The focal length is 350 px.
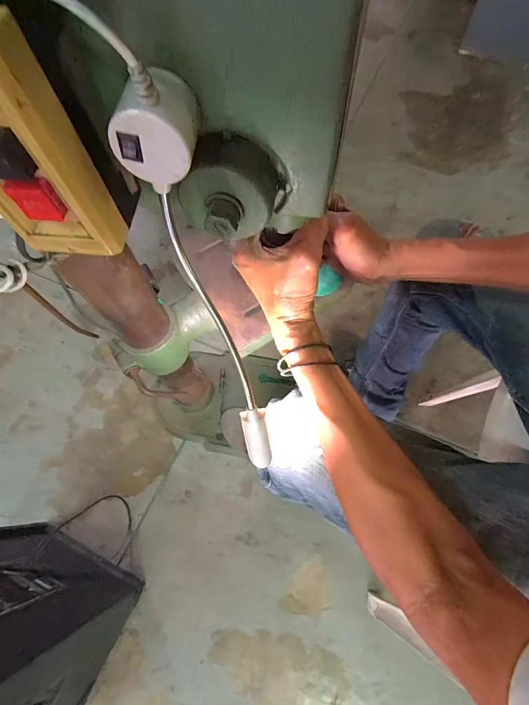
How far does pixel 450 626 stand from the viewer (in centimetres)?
21.2

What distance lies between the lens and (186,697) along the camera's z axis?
2.408 ft

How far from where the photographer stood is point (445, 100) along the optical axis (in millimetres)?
1521

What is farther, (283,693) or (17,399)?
(17,399)

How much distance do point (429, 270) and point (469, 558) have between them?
250 mm

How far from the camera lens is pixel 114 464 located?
2.937ft

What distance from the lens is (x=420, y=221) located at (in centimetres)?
120.8

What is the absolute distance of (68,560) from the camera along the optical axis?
0.727 m

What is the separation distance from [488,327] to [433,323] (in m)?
0.123

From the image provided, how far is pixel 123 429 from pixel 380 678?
80.0 centimetres

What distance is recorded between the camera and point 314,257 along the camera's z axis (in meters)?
0.285

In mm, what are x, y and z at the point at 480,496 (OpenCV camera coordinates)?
(201, 134, 327)

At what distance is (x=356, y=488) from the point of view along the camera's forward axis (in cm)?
26.8

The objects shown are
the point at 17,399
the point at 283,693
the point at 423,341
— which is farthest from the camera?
the point at 17,399

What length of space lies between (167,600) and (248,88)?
960 mm

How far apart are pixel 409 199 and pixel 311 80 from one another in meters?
1.211

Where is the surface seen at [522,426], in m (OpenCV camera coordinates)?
(0.352, 0.101, 0.478)

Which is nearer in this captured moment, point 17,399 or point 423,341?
point 423,341

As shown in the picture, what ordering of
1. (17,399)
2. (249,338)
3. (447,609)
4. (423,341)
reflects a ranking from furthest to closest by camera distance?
(17,399) → (423,341) → (249,338) → (447,609)

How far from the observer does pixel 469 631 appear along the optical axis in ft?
0.668

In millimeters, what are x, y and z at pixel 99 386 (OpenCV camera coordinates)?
(-458, 94, 973)

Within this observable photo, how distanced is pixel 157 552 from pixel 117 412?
366 mm

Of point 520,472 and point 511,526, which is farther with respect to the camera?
point 520,472
